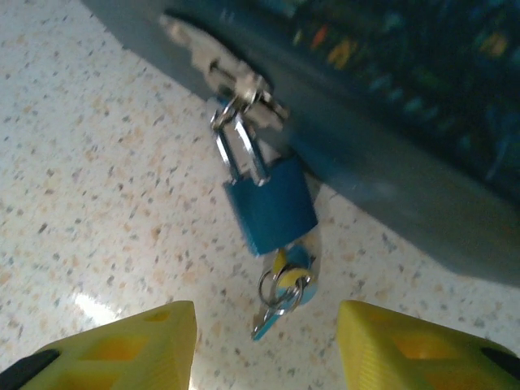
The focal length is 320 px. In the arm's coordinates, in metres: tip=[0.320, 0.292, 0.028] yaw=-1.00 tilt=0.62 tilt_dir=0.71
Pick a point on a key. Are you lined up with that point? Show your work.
Key: pixel (280, 295)
Going straight down, the gripper lands at: (270, 307)
Error right in the image: about 0.003 m
Error up in the image: about 0.004 m
Image right, in the arm's axes = (cos(yaw), sin(yaw)) = (cos(-1.00), sin(-1.00)) = (0.540, -0.841)
Image up, in the arm's axes = (-sin(yaw), cos(yaw)) = (0.841, 0.540)
Move = error right * image right + error up * image up = 0.003 * (0.540, -0.841) + 0.004 * (0.841, 0.540) = (0.005, 0.000) m
Target = tip + move = (0.320, 0.292) + (0.005, 0.000) = (0.325, 0.292) m
Distance to move = sqrt(0.005^2 + 0.000^2) = 0.005 m
Lined up (within 0.02 m)? 0.005 < 0.02, so yes
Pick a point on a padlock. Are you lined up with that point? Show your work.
Padlock: pixel (272, 207)
Going straight down, the gripper lands at: (270, 307)
Error right in the image: about 0.003 m
Error up in the image: about 0.032 m
Image right, in the arm's axes = (cos(yaw), sin(yaw)) = (cos(-1.00), sin(-1.00)) = (0.540, -0.841)
Image up, in the arm's axes = (-sin(yaw), cos(yaw)) = (0.841, 0.540)
Move = error right * image right + error up * image up = 0.003 * (0.540, -0.841) + 0.032 * (0.841, 0.540) = (0.029, 0.015) m
Target = tip + move = (0.320, 0.292) + (0.029, 0.015) = (0.349, 0.307) m
Distance to move = sqrt(0.029^2 + 0.015^2) = 0.033 m
Lined up (within 0.02 m)? 0.033 >= 0.02, so no
